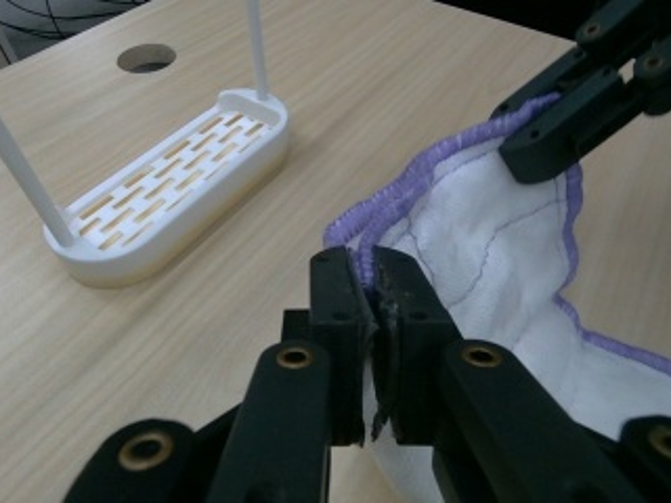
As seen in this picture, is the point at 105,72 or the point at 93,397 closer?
the point at 93,397

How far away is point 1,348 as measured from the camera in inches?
8.37

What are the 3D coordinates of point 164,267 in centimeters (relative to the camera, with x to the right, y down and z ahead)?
(-9.4, 0.9, 24.7)

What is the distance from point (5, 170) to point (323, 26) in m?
0.29

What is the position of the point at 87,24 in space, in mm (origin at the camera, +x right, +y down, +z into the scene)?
(-942, -862, 1685)

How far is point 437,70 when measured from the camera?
384 millimetres

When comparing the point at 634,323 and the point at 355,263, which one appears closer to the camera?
the point at 355,263

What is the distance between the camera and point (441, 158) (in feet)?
0.44

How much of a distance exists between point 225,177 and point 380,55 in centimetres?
21.4

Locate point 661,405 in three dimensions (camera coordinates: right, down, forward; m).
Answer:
(0.140, 0.066, 0.198)

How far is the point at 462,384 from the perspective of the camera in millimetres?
62

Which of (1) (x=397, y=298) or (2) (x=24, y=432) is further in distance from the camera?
(2) (x=24, y=432)

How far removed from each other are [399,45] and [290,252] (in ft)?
0.83

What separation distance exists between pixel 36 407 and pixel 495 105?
0.35 meters

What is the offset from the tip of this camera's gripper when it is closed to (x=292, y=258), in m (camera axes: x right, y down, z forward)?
(-0.030, -0.003, 0.140)

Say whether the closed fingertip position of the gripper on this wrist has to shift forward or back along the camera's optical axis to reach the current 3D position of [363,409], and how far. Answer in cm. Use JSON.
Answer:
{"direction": "back", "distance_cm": 3.0}

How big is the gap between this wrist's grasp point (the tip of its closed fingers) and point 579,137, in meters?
0.09

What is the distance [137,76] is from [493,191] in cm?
33.1

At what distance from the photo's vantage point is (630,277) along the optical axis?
25.5cm

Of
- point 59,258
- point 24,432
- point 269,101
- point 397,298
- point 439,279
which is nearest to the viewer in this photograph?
point 397,298

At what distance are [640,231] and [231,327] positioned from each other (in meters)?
0.25

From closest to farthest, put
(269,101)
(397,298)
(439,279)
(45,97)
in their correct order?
1. (397,298)
2. (439,279)
3. (269,101)
4. (45,97)

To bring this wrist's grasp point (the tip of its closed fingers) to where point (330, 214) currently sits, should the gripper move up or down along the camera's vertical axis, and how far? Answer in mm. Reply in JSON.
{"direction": "up", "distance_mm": 30}

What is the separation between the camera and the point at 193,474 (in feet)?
0.18

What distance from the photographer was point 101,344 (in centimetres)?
21.7

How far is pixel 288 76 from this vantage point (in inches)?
14.63

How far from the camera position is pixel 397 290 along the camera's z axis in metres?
0.08
